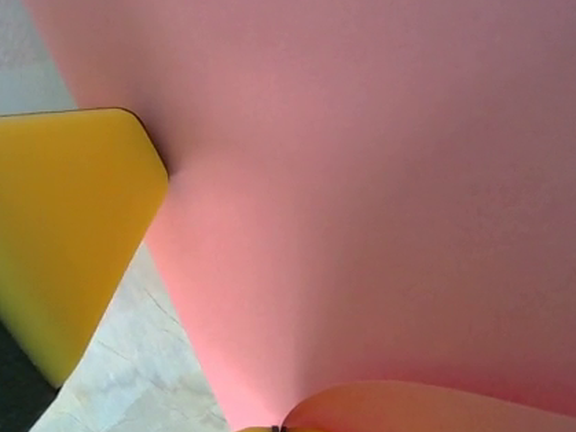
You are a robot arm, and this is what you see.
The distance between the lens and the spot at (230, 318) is 10 cm.
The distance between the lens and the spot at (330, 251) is 8 cm.
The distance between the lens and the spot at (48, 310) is 6 cm.
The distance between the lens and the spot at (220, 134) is 8 cm.
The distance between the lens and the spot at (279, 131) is 7 cm.
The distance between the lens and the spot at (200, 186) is 9 cm.
